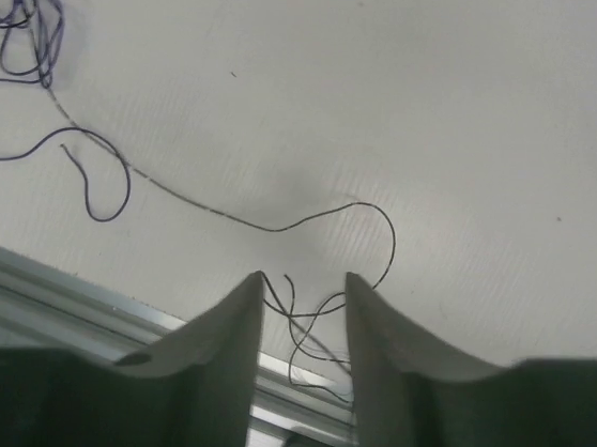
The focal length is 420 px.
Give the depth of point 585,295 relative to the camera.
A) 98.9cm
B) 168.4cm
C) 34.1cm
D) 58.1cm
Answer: C
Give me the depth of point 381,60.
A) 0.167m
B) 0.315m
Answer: B
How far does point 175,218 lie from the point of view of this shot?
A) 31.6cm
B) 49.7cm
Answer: A
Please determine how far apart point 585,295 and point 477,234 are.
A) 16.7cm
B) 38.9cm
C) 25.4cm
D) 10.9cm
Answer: D
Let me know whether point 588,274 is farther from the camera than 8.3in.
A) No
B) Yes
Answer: B
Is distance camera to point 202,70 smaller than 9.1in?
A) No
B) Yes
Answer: A
